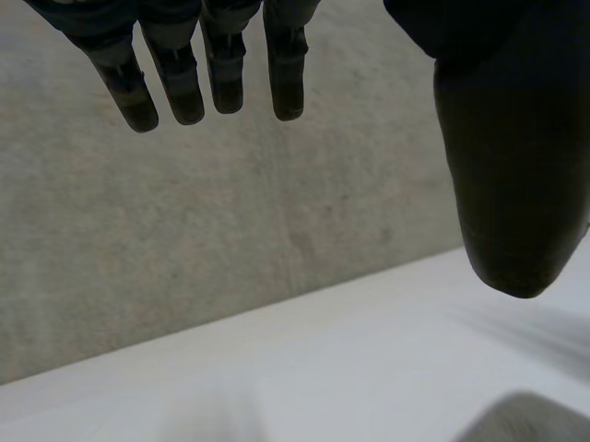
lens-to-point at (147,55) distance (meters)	0.595
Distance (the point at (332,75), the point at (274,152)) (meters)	0.189
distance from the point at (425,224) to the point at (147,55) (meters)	0.621
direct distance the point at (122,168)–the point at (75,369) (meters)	0.332
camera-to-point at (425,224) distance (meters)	0.776
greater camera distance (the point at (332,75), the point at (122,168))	point at (332,75)
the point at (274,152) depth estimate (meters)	0.671
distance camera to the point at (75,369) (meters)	0.571
